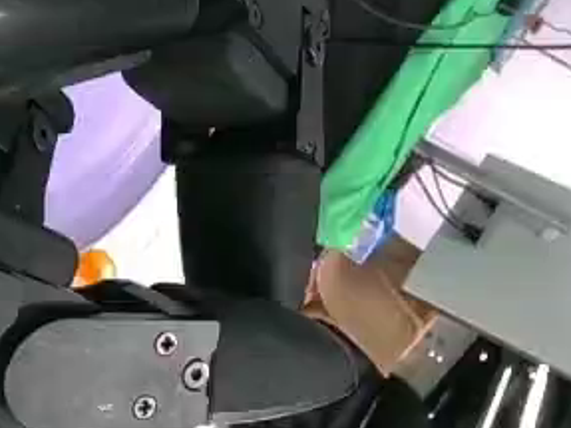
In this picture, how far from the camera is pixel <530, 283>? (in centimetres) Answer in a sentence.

From the lens, pixel <530, 283> is about 145.6 cm away.

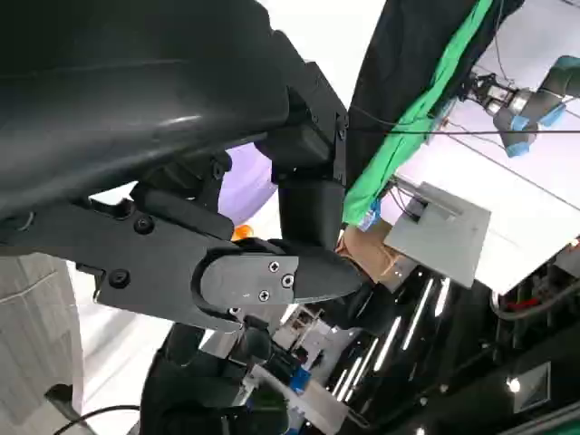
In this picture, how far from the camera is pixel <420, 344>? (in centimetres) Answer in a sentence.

From the lens, pixel <420, 344> is about 536.7 cm away.

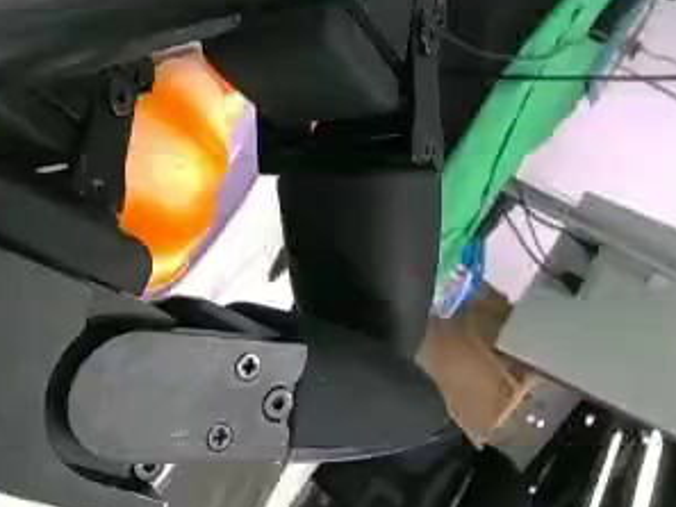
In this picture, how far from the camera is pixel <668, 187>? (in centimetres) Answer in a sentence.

From the lens, pixel <668, 187> is about 221.2 cm away.

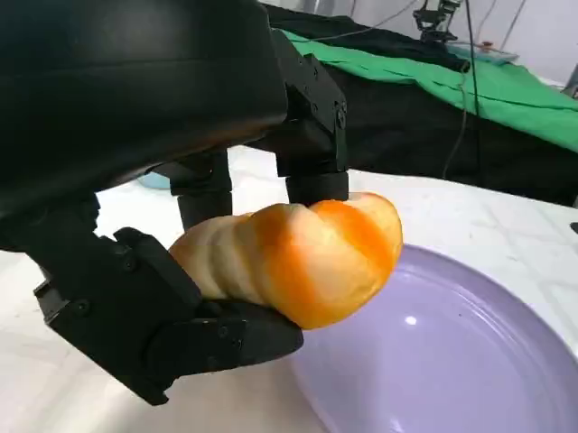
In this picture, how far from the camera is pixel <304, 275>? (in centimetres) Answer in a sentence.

From the lens, pixel <304, 275> is about 10.4 cm away.

